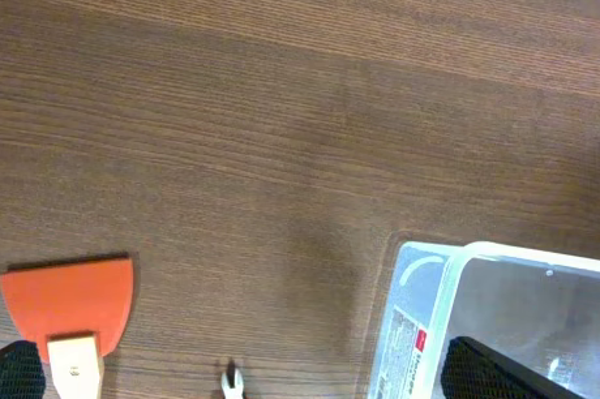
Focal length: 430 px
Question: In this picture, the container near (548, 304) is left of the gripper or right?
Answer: Right

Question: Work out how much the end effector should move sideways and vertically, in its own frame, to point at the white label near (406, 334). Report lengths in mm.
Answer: Right by 107 millimetres, then down by 126 millimetres

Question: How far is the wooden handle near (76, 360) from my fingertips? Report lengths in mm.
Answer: 259 millimetres

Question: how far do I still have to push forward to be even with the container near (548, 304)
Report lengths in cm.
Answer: 20.6 centimetres

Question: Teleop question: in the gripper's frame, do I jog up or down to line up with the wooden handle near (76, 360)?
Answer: Down

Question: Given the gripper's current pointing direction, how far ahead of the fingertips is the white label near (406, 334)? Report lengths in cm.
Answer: 14.8 centimetres

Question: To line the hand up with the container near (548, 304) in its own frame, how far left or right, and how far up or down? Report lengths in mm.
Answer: Right by 248 millimetres, then down by 147 millimetres

